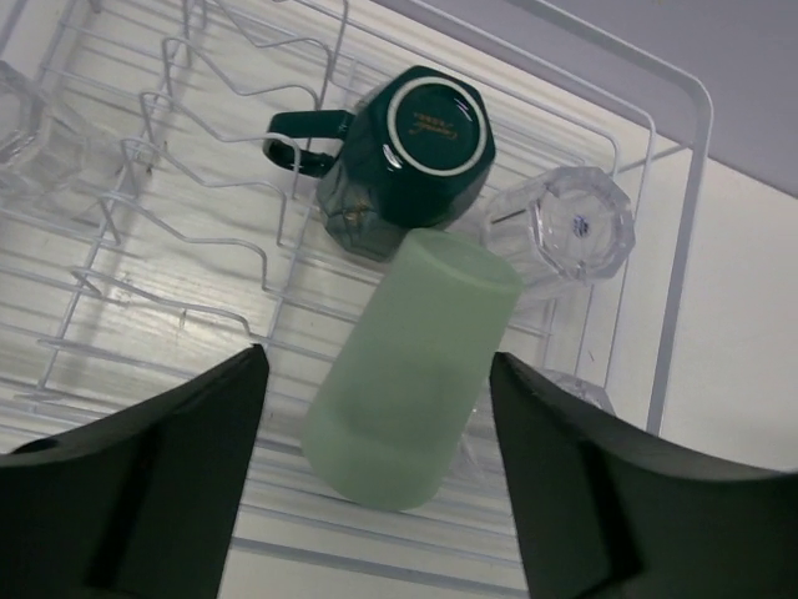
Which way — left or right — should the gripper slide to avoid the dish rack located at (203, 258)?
Right
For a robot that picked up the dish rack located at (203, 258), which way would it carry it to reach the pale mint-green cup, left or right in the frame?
Right
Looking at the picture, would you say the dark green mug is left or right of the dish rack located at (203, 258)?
Right
